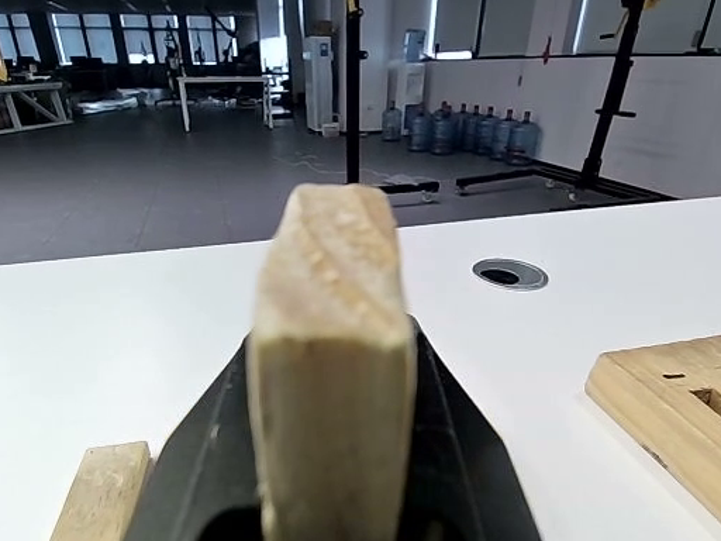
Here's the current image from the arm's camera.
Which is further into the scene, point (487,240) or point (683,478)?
point (487,240)

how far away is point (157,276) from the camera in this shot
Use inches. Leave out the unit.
11.4

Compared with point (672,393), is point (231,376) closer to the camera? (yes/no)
yes

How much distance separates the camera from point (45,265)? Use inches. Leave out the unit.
11.7

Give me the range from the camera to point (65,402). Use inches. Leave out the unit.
7.5

